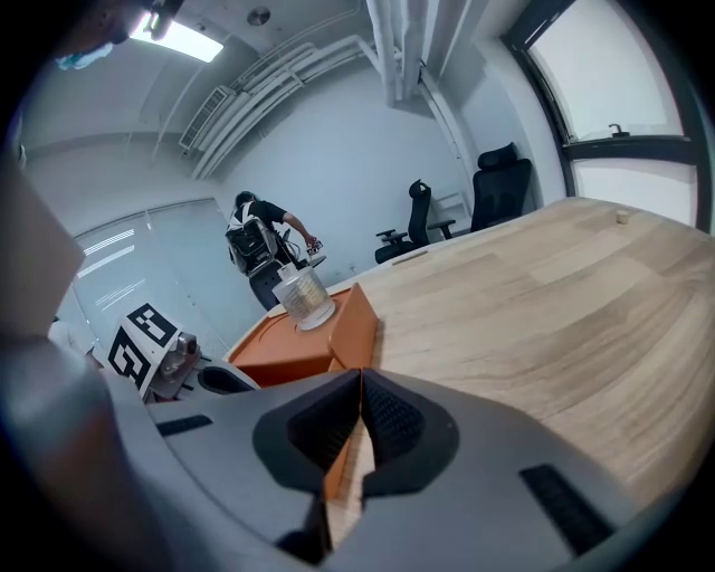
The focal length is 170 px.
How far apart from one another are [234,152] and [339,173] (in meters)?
1.779

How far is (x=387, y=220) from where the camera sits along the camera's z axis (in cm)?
194.2

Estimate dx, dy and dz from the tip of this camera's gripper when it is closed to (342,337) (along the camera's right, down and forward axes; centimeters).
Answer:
(-1.2, 0.6, 7.7)

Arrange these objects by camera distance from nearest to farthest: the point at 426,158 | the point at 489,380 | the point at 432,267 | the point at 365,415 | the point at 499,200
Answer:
the point at 365,415 → the point at 489,380 → the point at 432,267 → the point at 499,200 → the point at 426,158

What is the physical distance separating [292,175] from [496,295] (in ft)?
7.995

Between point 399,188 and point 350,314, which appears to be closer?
point 350,314

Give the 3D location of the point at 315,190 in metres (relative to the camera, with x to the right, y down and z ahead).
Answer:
(-0.551, -1.185, 1.915)

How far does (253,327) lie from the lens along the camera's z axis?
0.646 meters

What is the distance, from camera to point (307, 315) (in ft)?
0.752

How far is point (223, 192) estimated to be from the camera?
2040 millimetres

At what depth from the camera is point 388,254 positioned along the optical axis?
1674 millimetres

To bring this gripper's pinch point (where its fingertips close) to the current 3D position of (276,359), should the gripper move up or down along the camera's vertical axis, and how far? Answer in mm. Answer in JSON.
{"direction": "down", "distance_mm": 43}

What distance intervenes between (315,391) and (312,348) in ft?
0.361

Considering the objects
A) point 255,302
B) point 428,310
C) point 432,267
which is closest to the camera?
point 428,310

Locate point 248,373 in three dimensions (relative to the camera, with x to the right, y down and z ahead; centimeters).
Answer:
(-18.0, 14.4, 22.6)

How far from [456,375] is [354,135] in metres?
2.293

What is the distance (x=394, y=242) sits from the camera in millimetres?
1949

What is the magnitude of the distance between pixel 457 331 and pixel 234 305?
247.9 cm

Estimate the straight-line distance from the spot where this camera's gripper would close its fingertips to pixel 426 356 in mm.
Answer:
119

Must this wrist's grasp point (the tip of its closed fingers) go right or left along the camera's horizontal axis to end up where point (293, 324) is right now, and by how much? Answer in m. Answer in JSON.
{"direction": "left", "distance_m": 0.110}

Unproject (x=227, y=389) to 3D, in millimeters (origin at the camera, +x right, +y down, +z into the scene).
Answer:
(-177, 139, 170)

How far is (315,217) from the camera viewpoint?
6.788 ft

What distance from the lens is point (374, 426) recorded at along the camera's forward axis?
3.21 inches

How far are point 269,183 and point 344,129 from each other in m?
1.207

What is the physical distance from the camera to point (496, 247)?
31.4cm

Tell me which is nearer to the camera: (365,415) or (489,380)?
(365,415)

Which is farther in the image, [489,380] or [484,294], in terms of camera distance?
[484,294]
